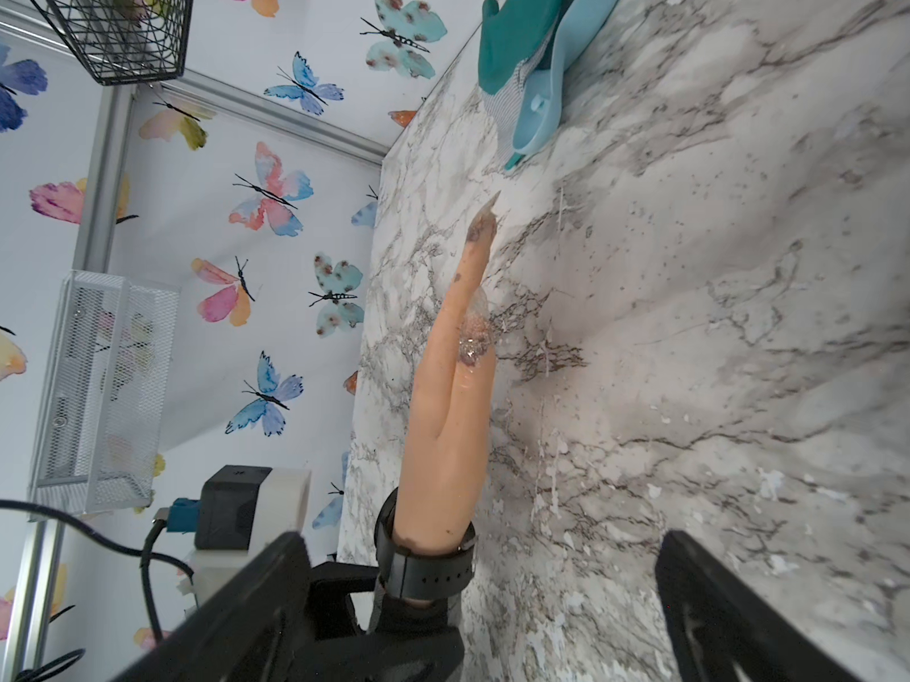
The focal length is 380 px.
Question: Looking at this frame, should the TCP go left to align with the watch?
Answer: Yes

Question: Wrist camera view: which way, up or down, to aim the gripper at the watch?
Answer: Down in the wrist-cam view.

